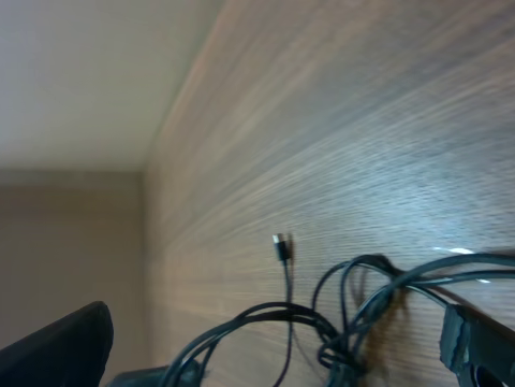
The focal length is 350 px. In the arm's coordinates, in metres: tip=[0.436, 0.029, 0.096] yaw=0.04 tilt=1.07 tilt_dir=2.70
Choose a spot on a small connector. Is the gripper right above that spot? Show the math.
Small connector: at (279, 240)
Where the gripper would land: (490, 273)
Offset right in the image ≈ -0.185 m
Offset up in the image ≈ -0.009 m, ignoring height (the point only appears above the landing spot because of the viewpoint)
Image right, in the arm's axes = (cos(yaw), sin(yaw)) = (cos(0.04), sin(0.04)) = (0.999, 0.040)
Image up, in the arm's axes = (-sin(yaw), cos(yaw)) = (-0.040, 0.999)
Move = offset right * image right + offset up * image up = -0.185 * (0.999, 0.040) + (-0.009) * (-0.040, 0.999) = (-0.184, -0.016) m
New position = tip + move = (0.436, 0.029) + (-0.184, -0.016) = (0.252, 0.013) m
Length of the move = sqrt((-0.184)^2 + (-0.016)^2) = 0.185 m
Lined up (within 0.02 m)? 0.185 >= 0.02, so no
